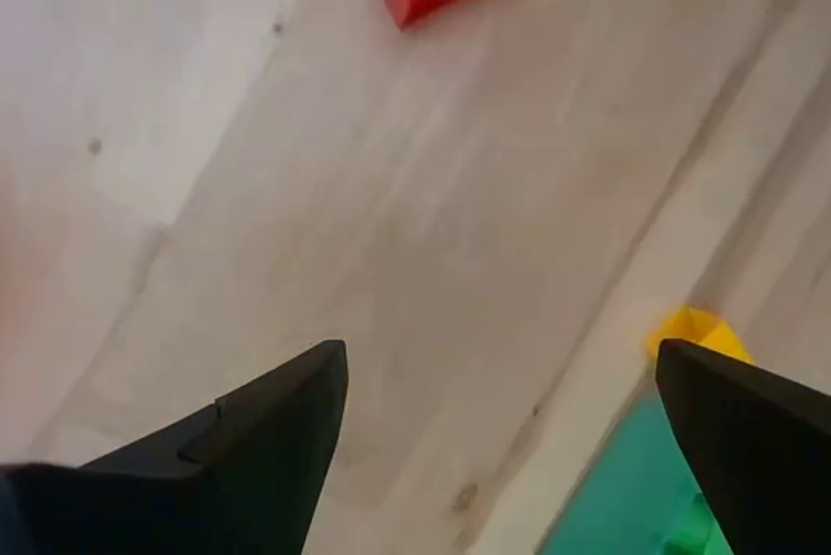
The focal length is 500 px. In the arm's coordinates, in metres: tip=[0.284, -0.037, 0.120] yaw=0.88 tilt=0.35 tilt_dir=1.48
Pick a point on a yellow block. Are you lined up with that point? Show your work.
Yellow block: at (692, 325)
Going straight down, the gripper lands at: (397, 282)
Error right in the picture ≈ 0.156 m
Error up in the picture ≈ -0.028 m
Picture right, in the arm's axes = (cos(yaw), sin(yaw)) = (cos(0.88), sin(0.88)) = (0.637, 0.771)
Picture up, in the arm's axes = (-sin(yaw), cos(yaw)) = (-0.771, 0.637)
Move = error right * picture right + error up * picture up = 0.156 * (0.637, 0.771) + (-0.028) * (-0.771, 0.637) = (0.121, 0.102) m
Goal = tip + move = (0.284, -0.037) + (0.121, 0.102) = (0.405, 0.065) m
Distance to move = sqrt(0.121^2 + 0.102^2) = 0.158 m
Lined up (within 0.02 m)? 0.158 >= 0.02, so no
